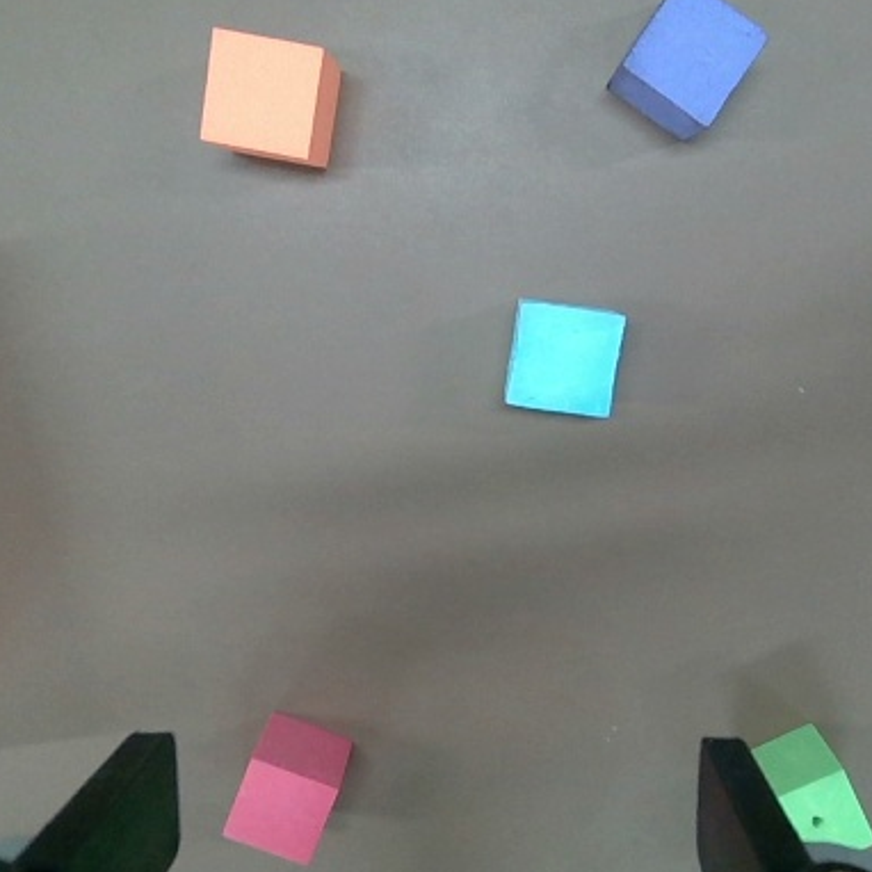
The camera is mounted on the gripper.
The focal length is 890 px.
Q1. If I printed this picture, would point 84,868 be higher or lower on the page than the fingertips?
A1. Lower

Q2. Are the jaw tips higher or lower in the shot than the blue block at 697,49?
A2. Lower

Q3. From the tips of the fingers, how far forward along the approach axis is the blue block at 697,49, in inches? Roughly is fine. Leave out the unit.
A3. 13

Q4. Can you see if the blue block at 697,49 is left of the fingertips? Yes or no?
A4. No

